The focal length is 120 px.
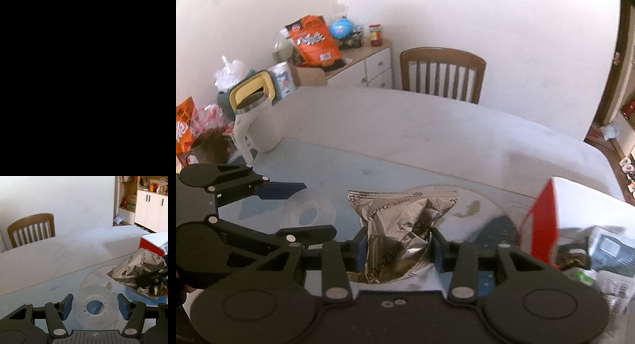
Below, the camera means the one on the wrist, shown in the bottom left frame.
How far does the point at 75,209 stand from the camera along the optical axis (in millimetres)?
1429

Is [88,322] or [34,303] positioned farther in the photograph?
[34,303]

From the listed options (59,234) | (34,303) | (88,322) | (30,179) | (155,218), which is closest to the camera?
(88,322)

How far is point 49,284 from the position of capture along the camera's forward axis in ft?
1.19

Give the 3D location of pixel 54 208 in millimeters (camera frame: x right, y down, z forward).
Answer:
(-367, -625, 1341)

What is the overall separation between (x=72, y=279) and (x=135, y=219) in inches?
114.21

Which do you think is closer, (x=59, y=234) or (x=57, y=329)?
(x=57, y=329)

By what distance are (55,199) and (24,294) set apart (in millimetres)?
1279

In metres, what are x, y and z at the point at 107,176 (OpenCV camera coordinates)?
(0.281, -1.120, 1.291)

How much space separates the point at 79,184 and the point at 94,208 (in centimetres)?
37.9

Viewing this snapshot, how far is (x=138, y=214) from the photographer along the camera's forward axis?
2.54 m

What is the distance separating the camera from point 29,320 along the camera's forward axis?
0.07m

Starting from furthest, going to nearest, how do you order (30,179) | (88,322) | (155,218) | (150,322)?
(155,218) > (30,179) > (150,322) > (88,322)

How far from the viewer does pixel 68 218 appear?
1460 millimetres

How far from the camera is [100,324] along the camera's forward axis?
118 mm

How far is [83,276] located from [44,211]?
4.033 ft

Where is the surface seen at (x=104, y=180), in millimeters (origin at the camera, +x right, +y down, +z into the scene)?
(236, -1048, 1318)

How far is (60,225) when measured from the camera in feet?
4.81

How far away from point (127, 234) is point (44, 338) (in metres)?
0.69

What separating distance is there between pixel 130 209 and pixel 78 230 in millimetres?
2080

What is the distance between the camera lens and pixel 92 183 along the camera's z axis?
1304 mm

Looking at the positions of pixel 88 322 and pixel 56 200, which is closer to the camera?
pixel 88 322

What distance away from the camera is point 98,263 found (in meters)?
0.44
